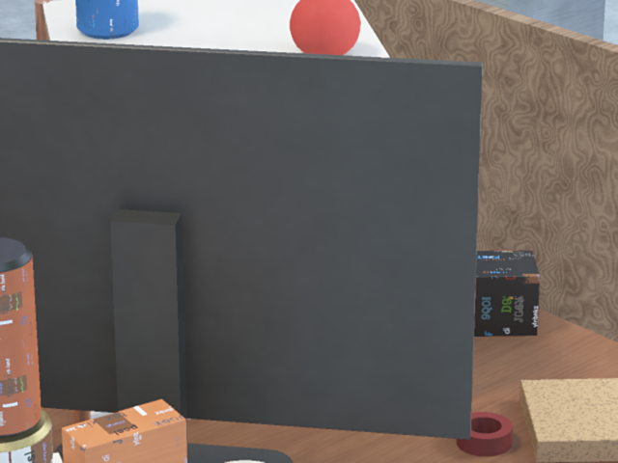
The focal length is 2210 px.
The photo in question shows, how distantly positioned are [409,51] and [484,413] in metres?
0.746

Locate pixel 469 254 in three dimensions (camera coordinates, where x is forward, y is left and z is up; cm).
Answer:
(182.3, -13.3, -1.9)

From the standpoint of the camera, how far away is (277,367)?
1.894 meters

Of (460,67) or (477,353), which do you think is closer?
(460,67)

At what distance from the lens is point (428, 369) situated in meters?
1.872

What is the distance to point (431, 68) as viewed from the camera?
1764 mm

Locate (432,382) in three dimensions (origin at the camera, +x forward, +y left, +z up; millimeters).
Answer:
(1877, -104, -128)

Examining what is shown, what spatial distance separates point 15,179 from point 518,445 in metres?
0.539

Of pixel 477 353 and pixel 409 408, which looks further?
pixel 477 353

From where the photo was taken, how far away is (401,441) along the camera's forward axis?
6.766 feet

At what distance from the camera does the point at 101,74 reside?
181.0 cm

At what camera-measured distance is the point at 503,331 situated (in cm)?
226.0

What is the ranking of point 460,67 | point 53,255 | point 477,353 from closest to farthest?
point 460,67 → point 53,255 → point 477,353

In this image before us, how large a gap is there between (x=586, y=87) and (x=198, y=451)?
73.1cm

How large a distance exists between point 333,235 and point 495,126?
2.721 ft

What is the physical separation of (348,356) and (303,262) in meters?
0.093

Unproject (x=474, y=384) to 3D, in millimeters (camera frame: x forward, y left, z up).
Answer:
(2166, -162, -150)

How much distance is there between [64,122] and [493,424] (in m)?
0.518

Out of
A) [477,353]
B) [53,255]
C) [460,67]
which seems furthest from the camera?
[477,353]

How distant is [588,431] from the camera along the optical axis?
2.031 meters

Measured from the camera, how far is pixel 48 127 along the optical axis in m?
1.837

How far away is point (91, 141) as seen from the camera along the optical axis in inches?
72.28
